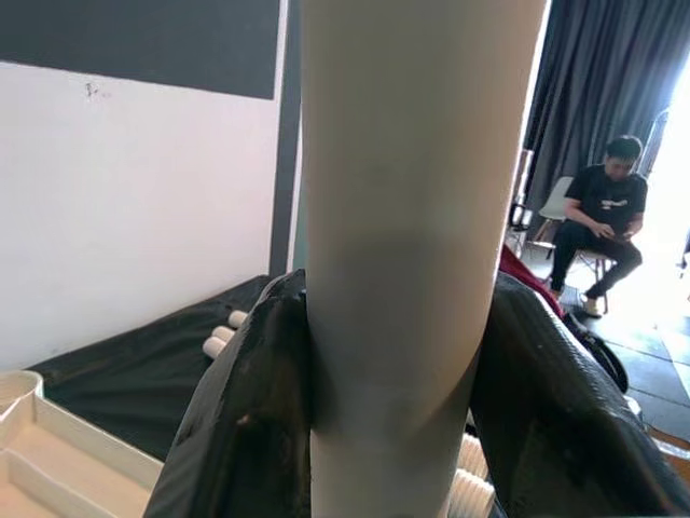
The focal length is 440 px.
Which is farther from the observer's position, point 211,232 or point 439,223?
point 211,232

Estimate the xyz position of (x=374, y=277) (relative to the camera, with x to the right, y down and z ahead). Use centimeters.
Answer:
(0.3, 0.2, 6.3)

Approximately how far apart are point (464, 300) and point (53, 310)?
0.628 m

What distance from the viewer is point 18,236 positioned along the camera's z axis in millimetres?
493

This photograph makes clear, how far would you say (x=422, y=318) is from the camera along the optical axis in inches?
2.52

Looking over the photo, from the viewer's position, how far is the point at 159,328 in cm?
69.5

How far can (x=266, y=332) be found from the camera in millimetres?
69

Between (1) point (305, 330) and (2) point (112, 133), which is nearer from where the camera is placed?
(1) point (305, 330)

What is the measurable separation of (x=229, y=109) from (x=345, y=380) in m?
0.787

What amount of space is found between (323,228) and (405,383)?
28mm

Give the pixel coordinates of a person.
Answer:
(604, 221)

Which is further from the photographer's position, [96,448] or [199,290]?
[199,290]

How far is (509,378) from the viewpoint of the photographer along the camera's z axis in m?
0.066

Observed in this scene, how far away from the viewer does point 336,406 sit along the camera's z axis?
0.076 m

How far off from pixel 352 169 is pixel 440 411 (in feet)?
0.141

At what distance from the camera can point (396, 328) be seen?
65mm

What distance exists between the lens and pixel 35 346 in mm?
529

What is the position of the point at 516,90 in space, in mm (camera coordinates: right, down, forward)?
(22, -23, 57)
